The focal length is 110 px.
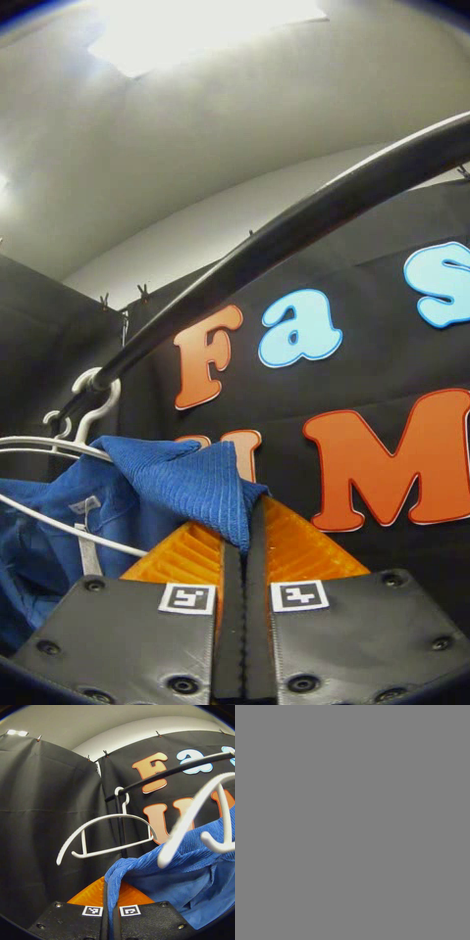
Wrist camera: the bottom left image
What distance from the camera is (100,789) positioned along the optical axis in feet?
3.253

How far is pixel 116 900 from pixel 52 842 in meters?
0.504

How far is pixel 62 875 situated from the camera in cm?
45.2

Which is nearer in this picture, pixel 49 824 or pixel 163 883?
pixel 163 883

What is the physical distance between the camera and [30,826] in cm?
38.7

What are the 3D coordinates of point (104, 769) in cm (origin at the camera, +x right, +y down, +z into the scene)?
(-12.2, -60.1, 99.8)

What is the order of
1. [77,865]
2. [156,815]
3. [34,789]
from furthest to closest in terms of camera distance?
[156,815] > [77,865] > [34,789]

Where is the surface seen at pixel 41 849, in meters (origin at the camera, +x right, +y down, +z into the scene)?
(-0.340, 0.139, 0.408)

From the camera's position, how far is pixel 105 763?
99.6cm

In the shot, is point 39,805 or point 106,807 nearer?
point 39,805

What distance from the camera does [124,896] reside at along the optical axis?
0.291 ft

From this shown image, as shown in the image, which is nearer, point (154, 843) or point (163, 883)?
point (163, 883)

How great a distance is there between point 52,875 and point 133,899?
0.493 m

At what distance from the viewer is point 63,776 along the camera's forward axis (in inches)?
25.03

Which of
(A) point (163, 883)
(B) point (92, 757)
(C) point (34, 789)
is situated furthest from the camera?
(B) point (92, 757)

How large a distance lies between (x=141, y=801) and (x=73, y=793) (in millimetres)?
473

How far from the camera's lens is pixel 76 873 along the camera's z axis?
52.3 cm

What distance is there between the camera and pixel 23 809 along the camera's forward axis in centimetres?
36.8

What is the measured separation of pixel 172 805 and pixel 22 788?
842 millimetres

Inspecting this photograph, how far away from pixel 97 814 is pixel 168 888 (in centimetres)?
78.4

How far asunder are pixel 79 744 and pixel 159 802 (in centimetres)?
242.2

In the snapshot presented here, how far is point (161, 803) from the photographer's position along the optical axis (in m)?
0.680

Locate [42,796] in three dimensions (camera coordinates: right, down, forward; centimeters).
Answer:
(-38.7, -15.3, 47.5)
